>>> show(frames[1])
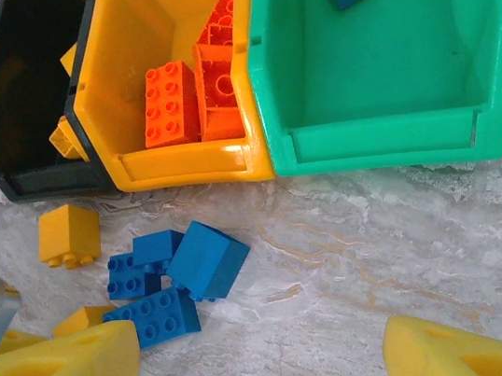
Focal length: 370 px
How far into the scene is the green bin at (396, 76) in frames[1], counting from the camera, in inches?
9.3
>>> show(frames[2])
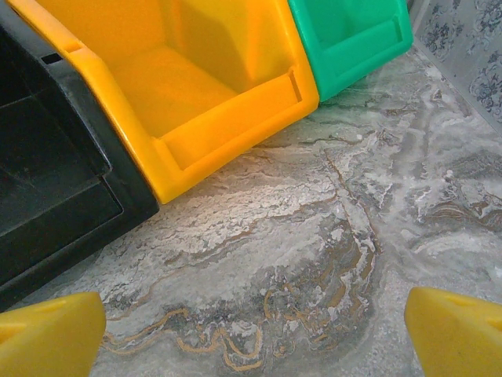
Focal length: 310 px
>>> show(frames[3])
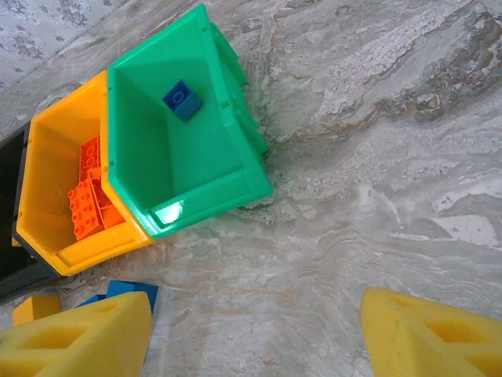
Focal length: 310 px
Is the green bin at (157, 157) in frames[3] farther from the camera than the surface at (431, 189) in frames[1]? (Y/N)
Y.
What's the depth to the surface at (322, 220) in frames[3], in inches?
9.7
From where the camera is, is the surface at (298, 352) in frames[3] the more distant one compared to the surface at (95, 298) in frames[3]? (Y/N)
N.
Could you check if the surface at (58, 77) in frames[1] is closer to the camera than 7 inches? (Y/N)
N.
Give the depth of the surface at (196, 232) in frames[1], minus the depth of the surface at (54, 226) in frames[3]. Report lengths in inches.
-3.4
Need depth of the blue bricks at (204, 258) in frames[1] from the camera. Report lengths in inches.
8.8
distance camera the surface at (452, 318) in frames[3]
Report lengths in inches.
2.8
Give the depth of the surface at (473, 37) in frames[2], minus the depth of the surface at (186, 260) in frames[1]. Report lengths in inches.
4.2
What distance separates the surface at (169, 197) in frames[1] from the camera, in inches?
11.3
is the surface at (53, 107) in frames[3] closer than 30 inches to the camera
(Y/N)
Y.
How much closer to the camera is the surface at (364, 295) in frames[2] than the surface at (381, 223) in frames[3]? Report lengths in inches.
2.9
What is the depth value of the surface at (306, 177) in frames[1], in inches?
9.7
